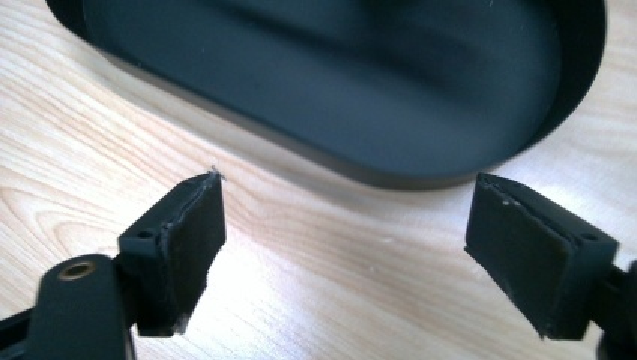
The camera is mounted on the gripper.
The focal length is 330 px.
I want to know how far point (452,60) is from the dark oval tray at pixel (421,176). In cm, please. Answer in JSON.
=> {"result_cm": 6.4}
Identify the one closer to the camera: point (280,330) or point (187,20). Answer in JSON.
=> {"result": "point (280,330)"}
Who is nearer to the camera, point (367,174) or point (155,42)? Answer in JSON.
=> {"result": "point (367,174)"}
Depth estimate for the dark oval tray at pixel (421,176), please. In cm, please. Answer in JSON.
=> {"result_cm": 15.7}
